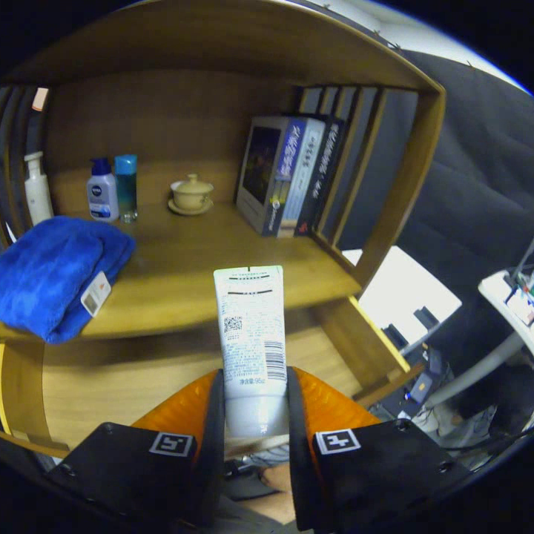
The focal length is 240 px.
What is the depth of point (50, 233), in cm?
23.2
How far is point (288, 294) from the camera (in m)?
0.333
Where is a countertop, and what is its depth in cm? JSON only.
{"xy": [190, 267], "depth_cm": 34.8}
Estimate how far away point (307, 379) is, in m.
0.124
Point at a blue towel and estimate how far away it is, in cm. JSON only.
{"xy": [53, 274], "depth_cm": 19.7}
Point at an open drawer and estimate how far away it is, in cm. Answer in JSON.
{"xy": [124, 374], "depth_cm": 31.7}
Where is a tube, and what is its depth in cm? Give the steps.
Location: (251, 334)
Edges: (222, 357), (285, 352)
Apparent span = √((285 − 222)² + (357 − 352)²) = 63 px
True span ≈ 3.5 cm
Depth = focal length × true span / apparent span = 240 × 3.5 / 63 = 13.3 cm
